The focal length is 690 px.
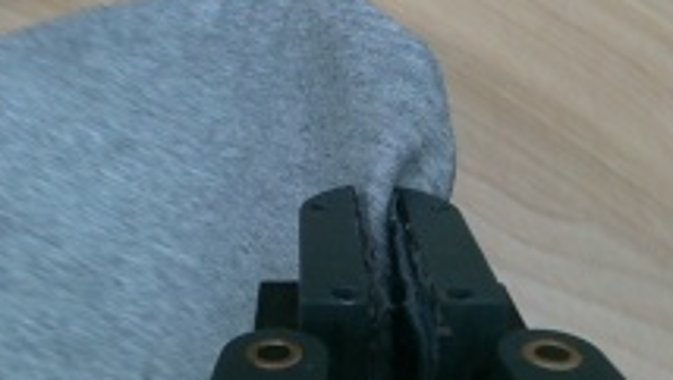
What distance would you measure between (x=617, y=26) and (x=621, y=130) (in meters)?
0.035

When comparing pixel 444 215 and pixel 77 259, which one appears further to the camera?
pixel 77 259

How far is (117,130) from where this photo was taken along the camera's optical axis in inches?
7.19

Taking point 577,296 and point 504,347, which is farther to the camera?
point 577,296

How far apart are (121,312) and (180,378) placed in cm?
2.3

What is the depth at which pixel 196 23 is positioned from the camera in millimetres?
189

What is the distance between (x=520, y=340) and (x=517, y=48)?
146 mm

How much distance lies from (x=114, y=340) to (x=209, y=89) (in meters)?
0.069

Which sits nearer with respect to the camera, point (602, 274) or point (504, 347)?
point (504, 347)

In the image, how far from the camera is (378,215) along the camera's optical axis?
11.2 cm

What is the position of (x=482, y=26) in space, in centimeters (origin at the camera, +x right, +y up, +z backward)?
(4.4, 4.9, -20.6)

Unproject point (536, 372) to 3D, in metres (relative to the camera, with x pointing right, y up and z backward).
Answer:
(0.020, -0.018, -0.068)

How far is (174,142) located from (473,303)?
0.121 metres

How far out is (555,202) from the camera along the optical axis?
0.184 meters

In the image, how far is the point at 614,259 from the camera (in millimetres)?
178

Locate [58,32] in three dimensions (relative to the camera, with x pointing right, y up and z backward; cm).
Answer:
(-7.9, 4.5, -19.2)

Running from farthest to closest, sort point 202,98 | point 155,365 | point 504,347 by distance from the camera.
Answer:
point 202,98 > point 155,365 > point 504,347

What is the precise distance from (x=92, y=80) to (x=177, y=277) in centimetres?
6.3

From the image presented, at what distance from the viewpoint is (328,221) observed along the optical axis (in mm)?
101

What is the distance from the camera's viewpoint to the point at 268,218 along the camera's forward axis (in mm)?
163

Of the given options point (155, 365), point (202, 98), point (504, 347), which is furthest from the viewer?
point (202, 98)

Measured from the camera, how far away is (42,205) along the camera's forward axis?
0.177 m

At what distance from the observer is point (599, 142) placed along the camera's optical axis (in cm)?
19.1
